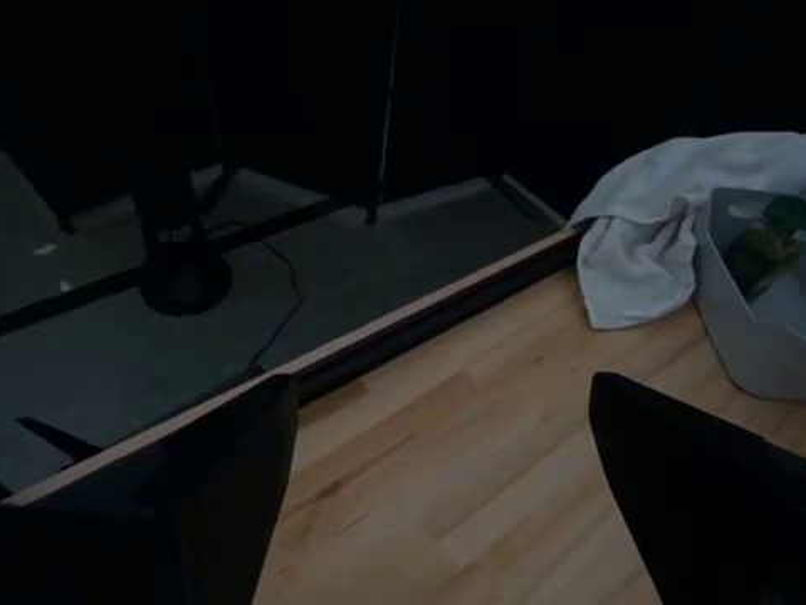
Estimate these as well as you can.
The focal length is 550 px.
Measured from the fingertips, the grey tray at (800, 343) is 42 centimeters away.
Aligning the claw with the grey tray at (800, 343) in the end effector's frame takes 29 centimeters to the right and 11 centimeters down.
